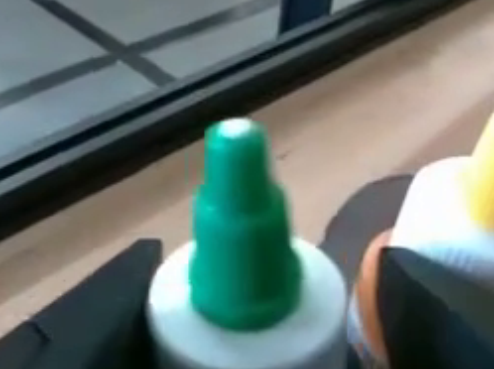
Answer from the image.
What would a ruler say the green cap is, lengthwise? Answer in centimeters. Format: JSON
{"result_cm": 2.6}

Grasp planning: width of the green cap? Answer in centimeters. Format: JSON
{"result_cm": 1.1}

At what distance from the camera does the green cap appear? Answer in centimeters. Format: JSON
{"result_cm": 7.7}

